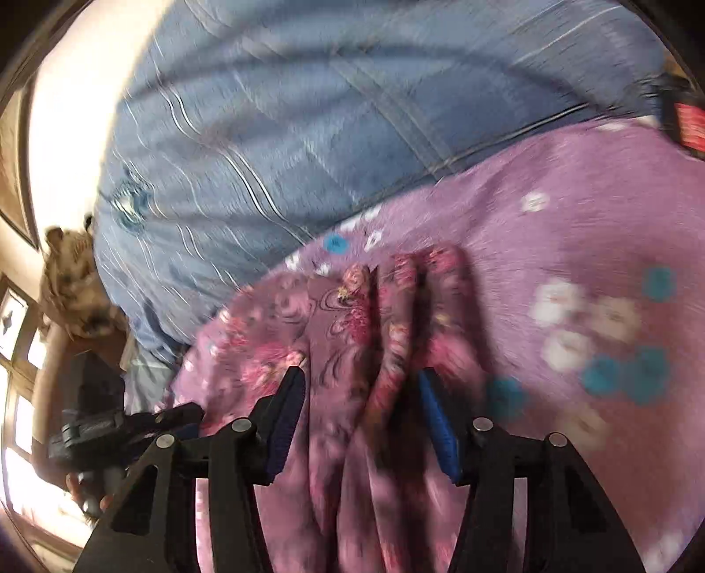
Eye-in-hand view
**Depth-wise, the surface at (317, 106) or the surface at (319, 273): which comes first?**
surface at (317, 106)

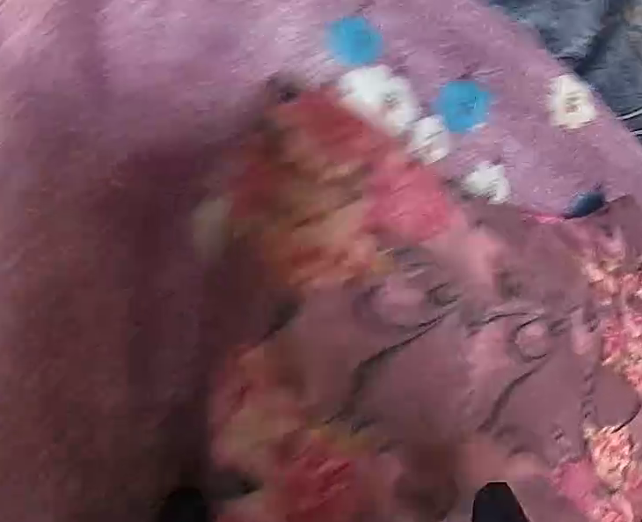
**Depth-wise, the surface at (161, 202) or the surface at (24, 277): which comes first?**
surface at (24, 277)

